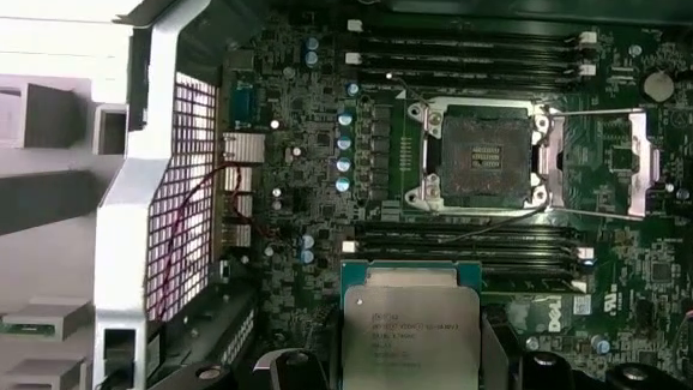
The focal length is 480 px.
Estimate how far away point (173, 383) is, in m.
0.10
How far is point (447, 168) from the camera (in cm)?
30.6
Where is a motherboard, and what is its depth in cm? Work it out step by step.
Pixel: (523, 148)
Opposite edges: (225, 181), (692, 205)
Apparent size = √((692 − 225)² + (205 − 181)²) = 468 px
True size ≈ 30.1 cm
Distance from the camera = focal length × true size / apparent size = 480 × 30.1 / 468 = 30.9 cm
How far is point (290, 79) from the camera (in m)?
0.30
